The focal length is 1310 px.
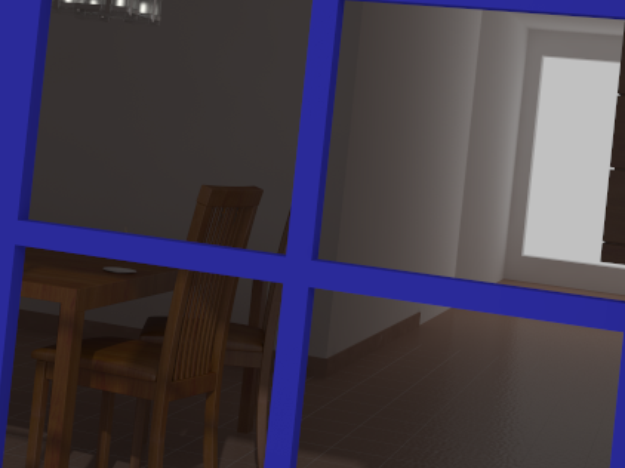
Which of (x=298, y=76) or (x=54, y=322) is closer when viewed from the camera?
(x=298, y=76)

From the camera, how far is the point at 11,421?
5196 mm

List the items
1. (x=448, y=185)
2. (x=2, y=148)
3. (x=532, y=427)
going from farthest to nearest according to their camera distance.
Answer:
(x=448, y=185) → (x=532, y=427) → (x=2, y=148)

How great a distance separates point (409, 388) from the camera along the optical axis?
6833 mm

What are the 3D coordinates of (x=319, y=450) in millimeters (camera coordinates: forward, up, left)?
(5299, -852, -23)

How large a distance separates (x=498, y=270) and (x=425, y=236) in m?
3.89

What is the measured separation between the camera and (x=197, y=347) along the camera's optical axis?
163 inches

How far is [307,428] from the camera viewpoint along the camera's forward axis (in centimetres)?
566

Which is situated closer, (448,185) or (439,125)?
(439,125)

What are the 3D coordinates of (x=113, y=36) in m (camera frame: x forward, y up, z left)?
(7.12, 1.08, 1.09)

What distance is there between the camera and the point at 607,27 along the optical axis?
12114mm

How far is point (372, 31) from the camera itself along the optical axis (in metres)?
6.98

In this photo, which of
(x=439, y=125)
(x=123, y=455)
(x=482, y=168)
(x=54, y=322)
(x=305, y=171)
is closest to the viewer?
(x=305, y=171)

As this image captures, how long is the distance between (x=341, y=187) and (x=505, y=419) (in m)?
1.42

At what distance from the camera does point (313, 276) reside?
1.53 metres

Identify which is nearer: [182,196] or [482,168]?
[182,196]

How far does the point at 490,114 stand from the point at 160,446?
25.4 feet

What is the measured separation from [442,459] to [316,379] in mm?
1490

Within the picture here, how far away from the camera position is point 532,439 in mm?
5972

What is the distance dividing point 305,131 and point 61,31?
19.5 ft

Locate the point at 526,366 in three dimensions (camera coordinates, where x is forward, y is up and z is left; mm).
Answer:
(7964, -778, -1267)

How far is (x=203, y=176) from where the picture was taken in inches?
276

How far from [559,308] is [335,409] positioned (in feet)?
15.5
